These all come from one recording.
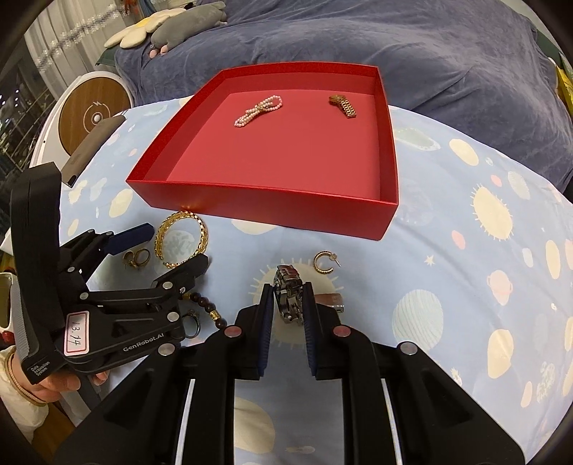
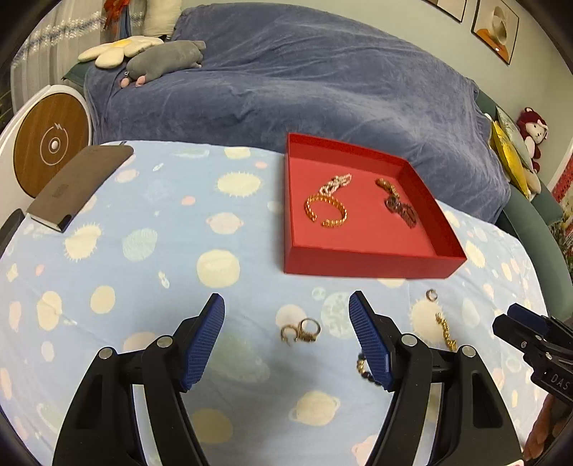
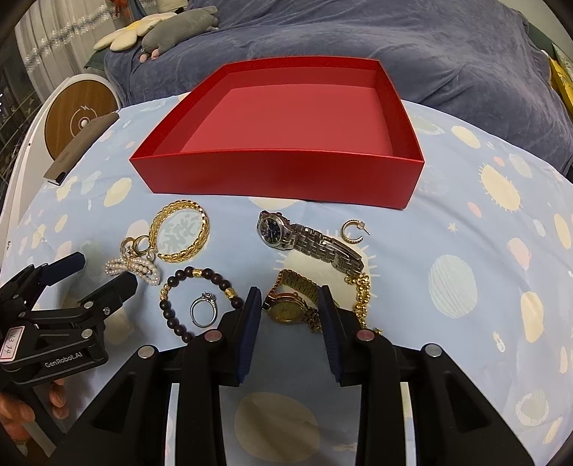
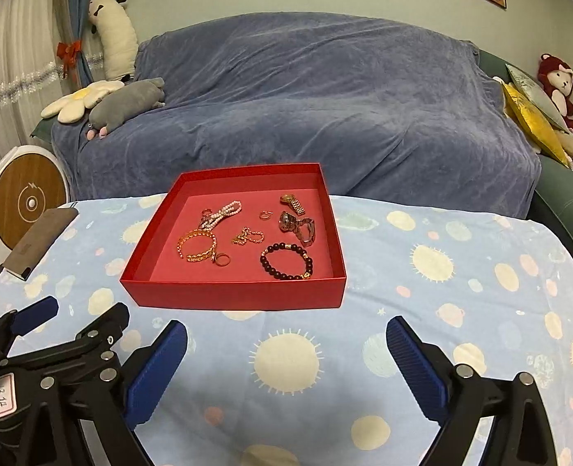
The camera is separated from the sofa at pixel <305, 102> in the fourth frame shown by 35 in.
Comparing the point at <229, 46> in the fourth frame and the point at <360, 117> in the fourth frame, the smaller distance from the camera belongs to the point at <360, 117> in the fourth frame.
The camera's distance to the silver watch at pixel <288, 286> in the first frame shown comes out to 5 in.
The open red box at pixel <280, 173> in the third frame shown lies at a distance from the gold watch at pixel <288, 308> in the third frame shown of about 4 in.
